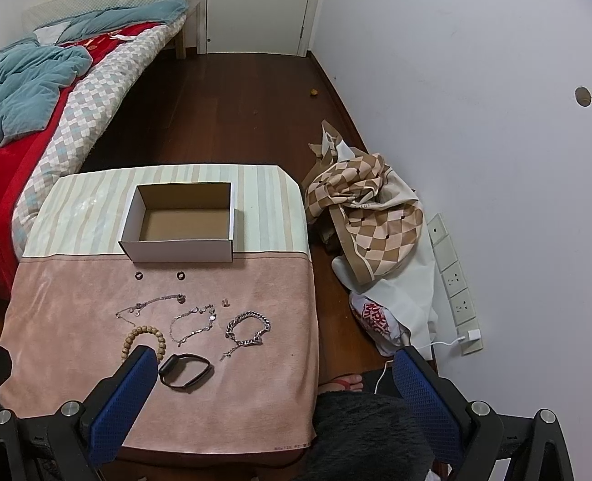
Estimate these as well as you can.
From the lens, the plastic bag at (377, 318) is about 0.737 m away.
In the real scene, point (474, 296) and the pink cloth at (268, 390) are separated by 0.625 m, point to point.
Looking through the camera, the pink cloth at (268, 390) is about 0.359 m away.
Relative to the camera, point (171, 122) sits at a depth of 1.325 m.
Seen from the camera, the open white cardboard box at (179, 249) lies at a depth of 0.407 m.
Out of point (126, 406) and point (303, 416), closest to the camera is point (126, 406).
